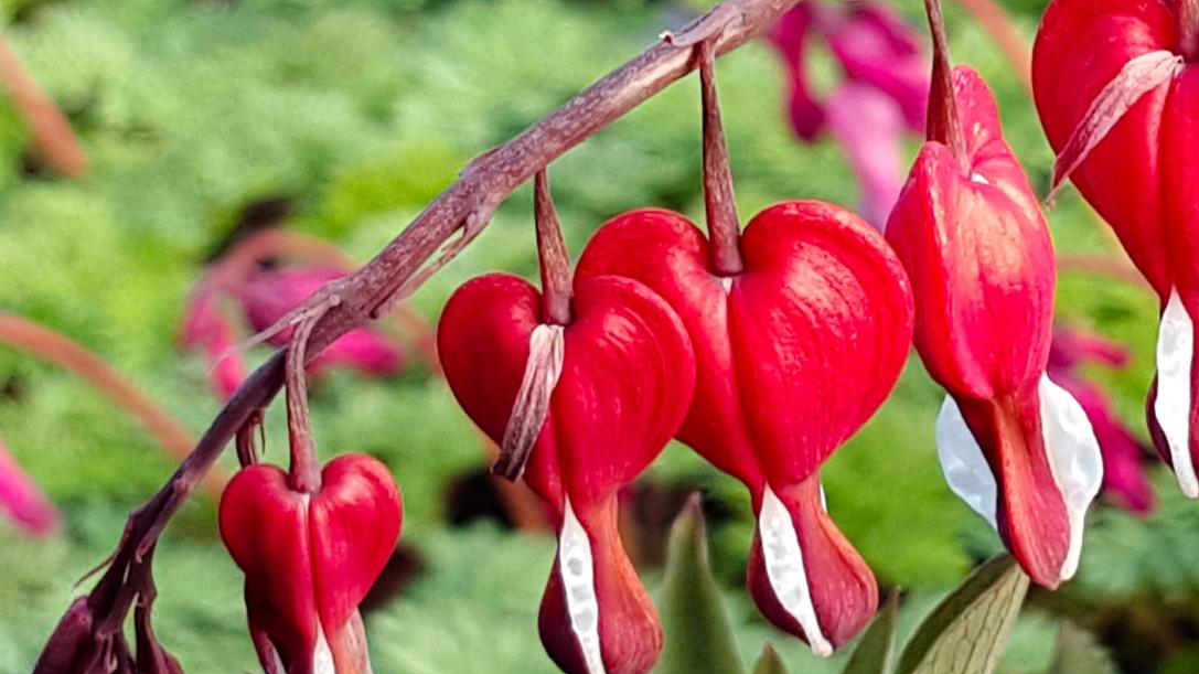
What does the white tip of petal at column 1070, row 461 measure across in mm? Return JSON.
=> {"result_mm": 3}
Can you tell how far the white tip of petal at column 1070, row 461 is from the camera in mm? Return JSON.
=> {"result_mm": 162}
